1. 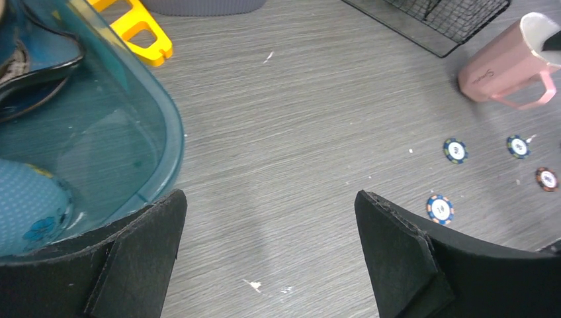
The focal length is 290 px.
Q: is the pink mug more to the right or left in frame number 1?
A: right
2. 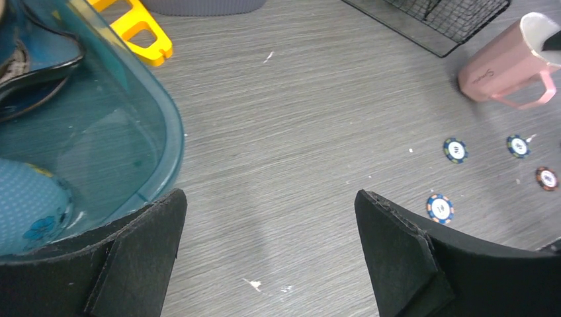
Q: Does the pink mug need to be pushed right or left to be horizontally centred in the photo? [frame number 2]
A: left
